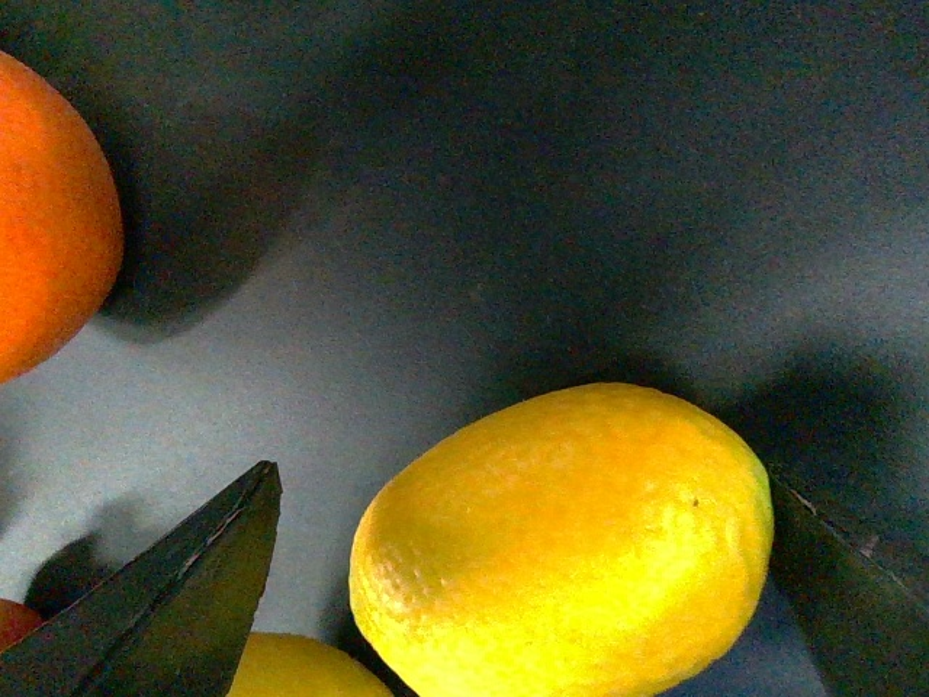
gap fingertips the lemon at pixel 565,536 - 1.9 cm.
